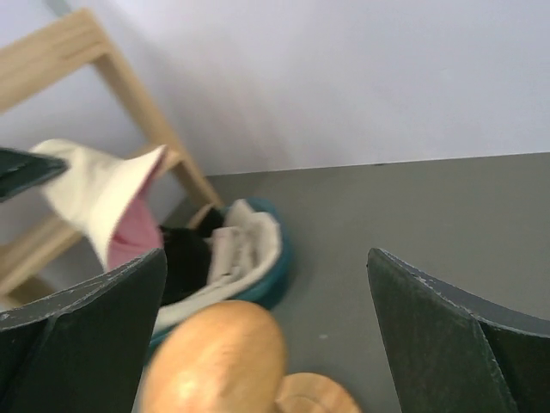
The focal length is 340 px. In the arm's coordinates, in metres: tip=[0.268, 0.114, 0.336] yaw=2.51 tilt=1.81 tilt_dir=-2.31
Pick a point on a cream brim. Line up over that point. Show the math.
Cream brim: pixel (131, 175)
Where the gripper would land: below the picture
Offset right in the picture ≈ -0.176 m
Offset up in the picture ≈ 0.218 m
Picture right, in the arm's axes = (cos(yaw), sin(yaw)) = (cos(2.51), sin(2.51)) = (-0.807, 0.590)
Picture up, in the arm's axes = (-sin(yaw), cos(yaw)) = (-0.590, -0.807)
Move = offset right · picture right + offset up · picture up = -0.176 · (-0.807, 0.590) + 0.218 · (-0.590, -0.807) = (0.013, -0.280) m
New position = tip + move = (0.268, 0.114) + (0.013, -0.280) = (0.281, -0.166) m
Length of the move = √(0.013² + (-0.280)²) = 0.280 m
Lined up before the move (within 0.02 m)? 0.280 ≥ 0.02, so no
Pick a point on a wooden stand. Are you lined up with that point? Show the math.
Wooden stand: pixel (220, 363)
Where the gripper would land: below the picture
Offset right in the picture ≈ -0.079 m
Offset up in the picture ≈ 0.019 m
Picture right, in the arm's axes = (cos(yaw), sin(yaw)) = (cos(2.51), sin(2.51)) = (-0.807, 0.590)
Picture up, in the arm's axes = (-sin(yaw), cos(yaw)) = (-0.590, -0.807)
Move = offset right · picture right + offset up · picture up = -0.079 · (-0.807, 0.590) + 0.019 · (-0.590, -0.807) = (0.053, -0.062) m
New position = tip + move = (0.268, 0.114) + (0.053, -0.062) = (0.321, 0.052) m
Length of the move = √(0.053² + (-0.062)²) = 0.082 m
Lined up (within 0.02 m)? 0.082 ≥ 0.02, so no
